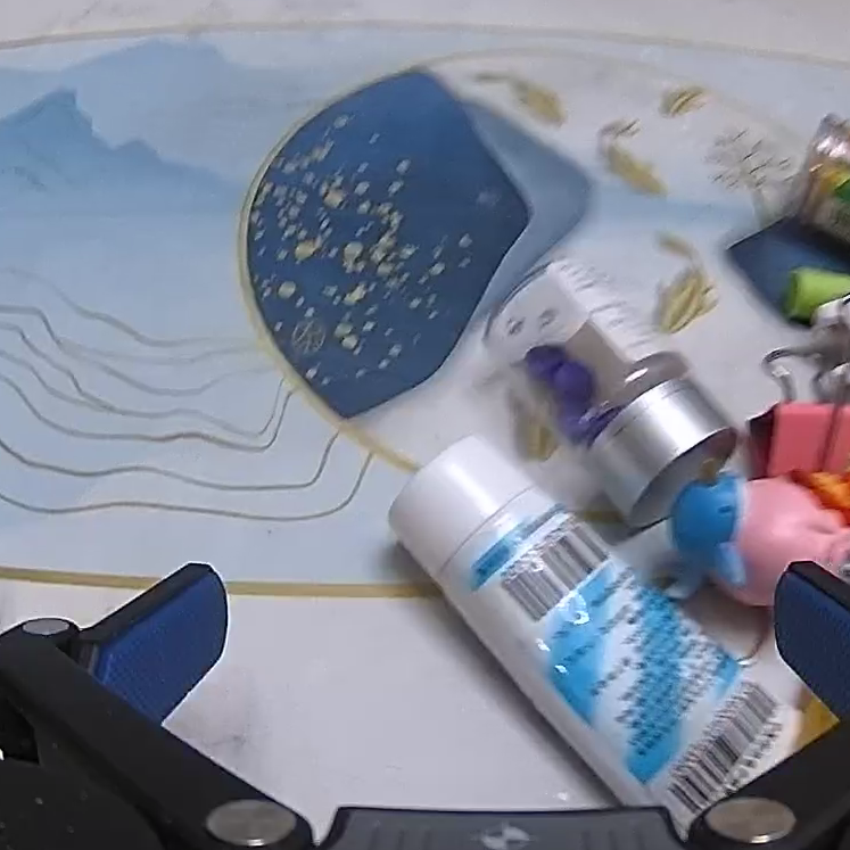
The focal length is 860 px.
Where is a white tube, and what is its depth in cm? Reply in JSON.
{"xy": [666, 716], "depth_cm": 16.9}
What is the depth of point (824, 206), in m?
0.29
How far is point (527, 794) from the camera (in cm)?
17.8
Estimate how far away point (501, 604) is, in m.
0.18
